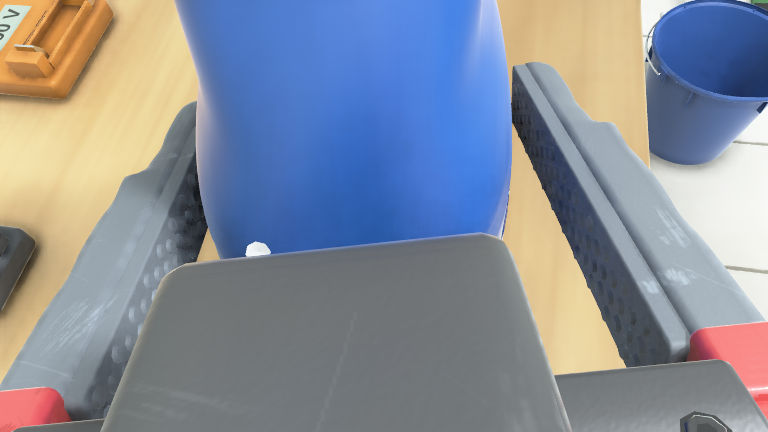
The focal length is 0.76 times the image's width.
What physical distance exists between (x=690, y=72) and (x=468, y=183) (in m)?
1.495

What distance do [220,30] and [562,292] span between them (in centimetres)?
23.0

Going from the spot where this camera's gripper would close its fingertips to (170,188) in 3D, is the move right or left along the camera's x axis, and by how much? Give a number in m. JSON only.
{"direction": "left", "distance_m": 0.041}

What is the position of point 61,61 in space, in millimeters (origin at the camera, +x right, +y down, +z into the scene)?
(-200, -96, 364)

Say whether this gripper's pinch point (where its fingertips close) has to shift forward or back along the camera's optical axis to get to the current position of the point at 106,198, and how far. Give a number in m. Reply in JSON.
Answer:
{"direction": "forward", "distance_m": 0.161}

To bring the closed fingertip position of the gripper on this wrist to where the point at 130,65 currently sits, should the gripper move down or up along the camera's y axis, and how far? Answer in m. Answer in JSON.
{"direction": "up", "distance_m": 0.067}

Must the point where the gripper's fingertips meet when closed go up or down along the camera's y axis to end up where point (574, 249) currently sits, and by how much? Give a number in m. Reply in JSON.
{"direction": "down", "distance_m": 0.037}

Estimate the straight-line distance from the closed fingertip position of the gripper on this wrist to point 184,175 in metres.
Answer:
0.058

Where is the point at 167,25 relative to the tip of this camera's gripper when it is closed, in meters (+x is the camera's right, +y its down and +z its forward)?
(-0.142, -0.099, 0.230)

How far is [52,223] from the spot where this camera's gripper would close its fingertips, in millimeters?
238

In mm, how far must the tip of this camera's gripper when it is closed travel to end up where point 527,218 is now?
156

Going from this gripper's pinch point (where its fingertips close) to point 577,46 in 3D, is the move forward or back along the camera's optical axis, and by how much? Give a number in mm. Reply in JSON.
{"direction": "forward", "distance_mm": 189}

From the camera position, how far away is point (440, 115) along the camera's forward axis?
0.289 ft

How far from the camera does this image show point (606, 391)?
0.062 meters

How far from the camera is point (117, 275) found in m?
0.103

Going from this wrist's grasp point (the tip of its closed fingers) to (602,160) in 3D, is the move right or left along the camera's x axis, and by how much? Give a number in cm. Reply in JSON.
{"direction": "right", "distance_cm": 4.7}

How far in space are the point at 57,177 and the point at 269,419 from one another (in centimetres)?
35.1

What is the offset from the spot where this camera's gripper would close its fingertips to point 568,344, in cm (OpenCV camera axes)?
(8.7, 8.8, 9.8)

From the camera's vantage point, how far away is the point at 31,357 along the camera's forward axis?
0.291 feet

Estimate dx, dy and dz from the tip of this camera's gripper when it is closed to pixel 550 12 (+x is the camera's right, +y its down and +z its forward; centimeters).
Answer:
(11.0, -9.9, 20.6)
